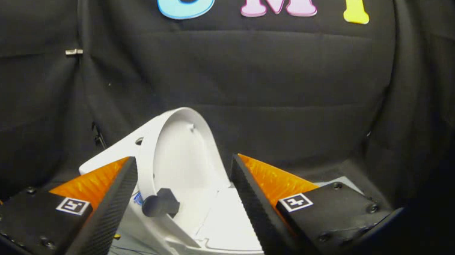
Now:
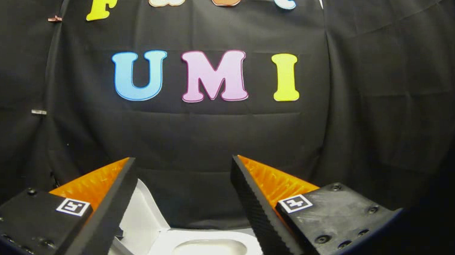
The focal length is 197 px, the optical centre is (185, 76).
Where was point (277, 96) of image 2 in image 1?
[347, 16]
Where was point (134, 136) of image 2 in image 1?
[187, 62]
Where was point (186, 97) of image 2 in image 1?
[245, 10]
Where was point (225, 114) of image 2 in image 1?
[292, 31]
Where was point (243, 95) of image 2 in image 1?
[312, 9]
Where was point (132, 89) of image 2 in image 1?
[180, 5]
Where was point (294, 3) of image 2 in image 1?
out of view
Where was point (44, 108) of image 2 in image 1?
[79, 46]
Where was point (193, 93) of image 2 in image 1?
[253, 5]
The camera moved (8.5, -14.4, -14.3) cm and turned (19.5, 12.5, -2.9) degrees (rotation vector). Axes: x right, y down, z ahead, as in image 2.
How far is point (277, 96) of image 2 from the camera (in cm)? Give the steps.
In image 1: (347, 16)
Lens distortion: too large to triangulate
Estimated depth ≈ 97.5 cm
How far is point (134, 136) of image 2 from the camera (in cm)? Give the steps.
In image 1: (187, 62)
Lens distortion: too large to triangulate
Estimated depth ≈ 98.0 cm
